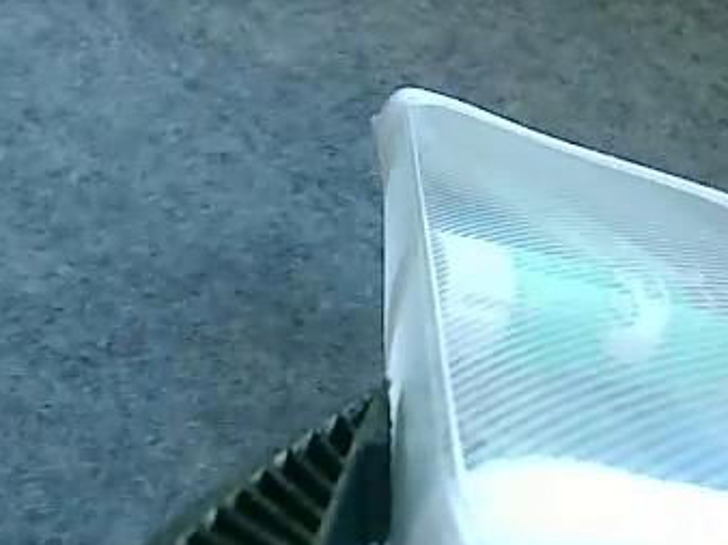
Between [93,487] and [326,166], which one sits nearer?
[93,487]

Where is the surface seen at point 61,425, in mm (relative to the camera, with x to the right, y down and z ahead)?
(-88, 44, 289)

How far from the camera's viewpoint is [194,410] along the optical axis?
0.297 metres

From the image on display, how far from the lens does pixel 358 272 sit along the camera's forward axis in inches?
13.04

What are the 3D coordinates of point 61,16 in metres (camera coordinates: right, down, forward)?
(-0.115, -0.098, 0.378)

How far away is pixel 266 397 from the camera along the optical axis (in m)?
0.302

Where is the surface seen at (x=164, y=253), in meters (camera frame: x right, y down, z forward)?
(-0.066, -0.006, 0.326)

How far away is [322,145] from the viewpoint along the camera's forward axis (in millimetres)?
360

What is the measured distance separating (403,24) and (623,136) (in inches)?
4.00

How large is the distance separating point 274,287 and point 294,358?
2.7 cm

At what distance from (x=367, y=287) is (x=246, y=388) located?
2.16 inches

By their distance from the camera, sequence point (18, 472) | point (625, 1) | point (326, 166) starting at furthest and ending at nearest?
point (625, 1), point (326, 166), point (18, 472)

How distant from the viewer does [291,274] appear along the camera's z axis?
0.328 m

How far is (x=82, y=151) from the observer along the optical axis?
0.344 m

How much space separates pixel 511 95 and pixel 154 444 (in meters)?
0.198

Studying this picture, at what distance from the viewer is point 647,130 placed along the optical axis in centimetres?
38.8

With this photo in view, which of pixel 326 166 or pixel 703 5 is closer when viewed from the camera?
pixel 326 166

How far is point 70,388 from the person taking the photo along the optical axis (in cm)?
29.6

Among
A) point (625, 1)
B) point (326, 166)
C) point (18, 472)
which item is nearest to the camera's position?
point (18, 472)

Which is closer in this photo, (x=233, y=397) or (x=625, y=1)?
(x=233, y=397)

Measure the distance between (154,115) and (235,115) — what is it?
2.9cm

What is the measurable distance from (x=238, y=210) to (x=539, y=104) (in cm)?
13.2

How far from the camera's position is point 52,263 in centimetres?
31.8
